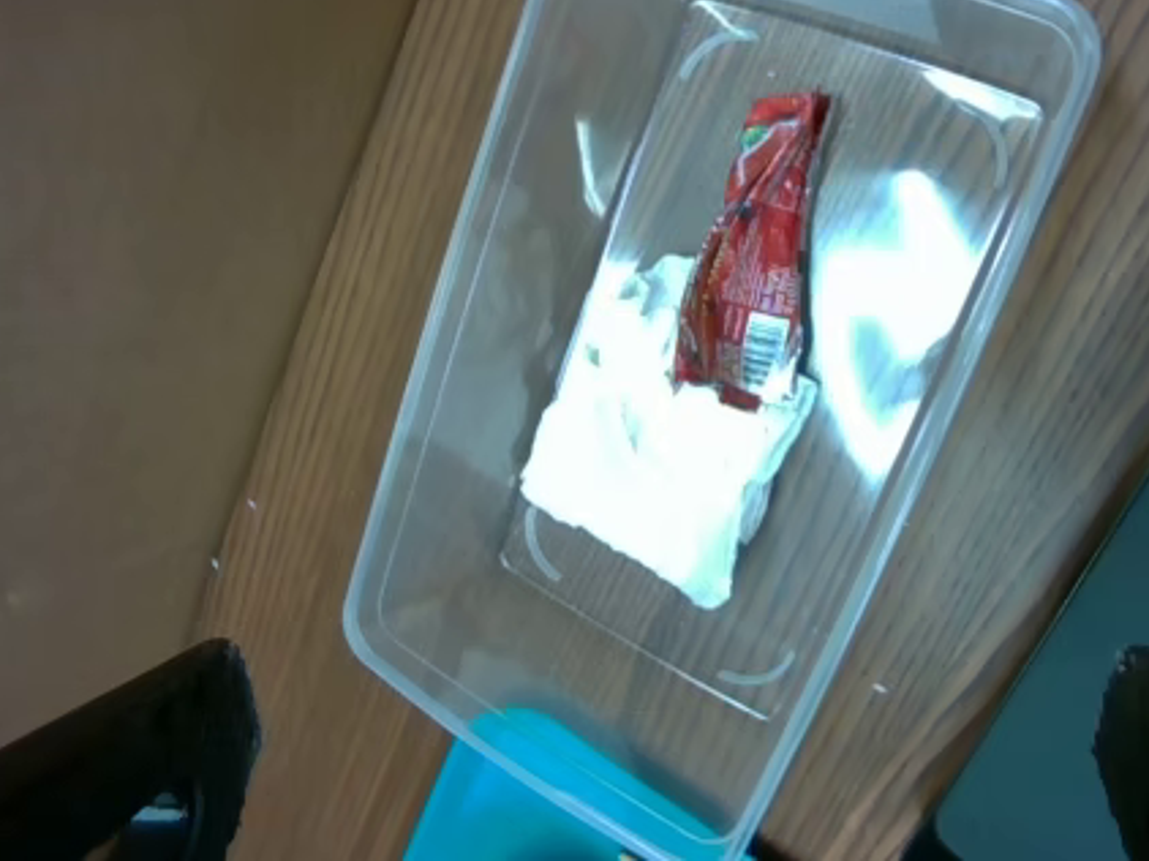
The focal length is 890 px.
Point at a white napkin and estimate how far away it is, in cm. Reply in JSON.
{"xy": [654, 461], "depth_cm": 40.3}
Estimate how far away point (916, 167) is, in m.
0.357
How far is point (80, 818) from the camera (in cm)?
6.8
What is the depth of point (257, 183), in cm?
41.8
